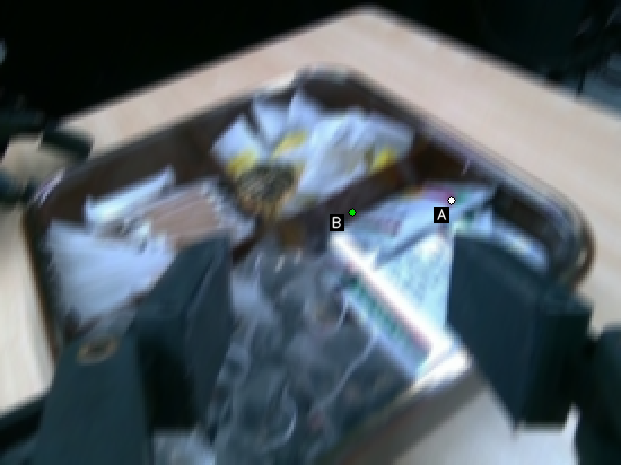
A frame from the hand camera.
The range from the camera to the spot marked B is 0.269 m.
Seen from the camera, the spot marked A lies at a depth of 0.248 m.
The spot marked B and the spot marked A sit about 0.060 m from each other.
